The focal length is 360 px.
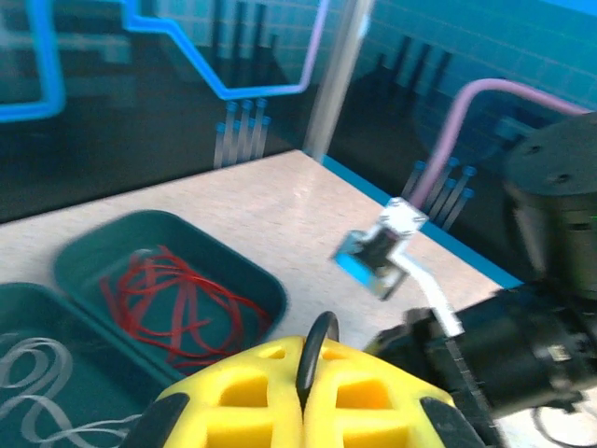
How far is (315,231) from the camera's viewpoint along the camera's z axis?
0.636 m

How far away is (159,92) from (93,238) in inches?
9.85

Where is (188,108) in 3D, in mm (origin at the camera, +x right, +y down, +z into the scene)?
(-182, -190, 600)

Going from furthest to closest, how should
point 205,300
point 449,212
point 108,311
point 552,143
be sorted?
point 449,212 > point 205,300 > point 108,311 > point 552,143

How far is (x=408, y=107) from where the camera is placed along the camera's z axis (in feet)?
2.391

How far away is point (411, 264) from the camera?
7.55 inches

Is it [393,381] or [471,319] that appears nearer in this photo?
[393,381]

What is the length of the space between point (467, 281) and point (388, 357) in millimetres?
498

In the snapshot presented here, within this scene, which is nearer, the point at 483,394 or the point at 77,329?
the point at 483,394

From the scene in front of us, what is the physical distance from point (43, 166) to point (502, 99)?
2.345 feet

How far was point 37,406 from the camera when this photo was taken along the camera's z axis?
32.4 centimetres

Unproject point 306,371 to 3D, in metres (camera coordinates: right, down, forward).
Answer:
(0.002, 0.029, 0.071)

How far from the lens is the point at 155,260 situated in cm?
48.5

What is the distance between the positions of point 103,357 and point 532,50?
0.718 metres

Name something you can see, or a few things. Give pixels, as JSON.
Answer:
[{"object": "red cable", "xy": [178, 300]}]

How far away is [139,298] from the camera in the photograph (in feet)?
1.416

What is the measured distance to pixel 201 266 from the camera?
483mm

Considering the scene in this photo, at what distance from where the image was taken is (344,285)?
0.548 m
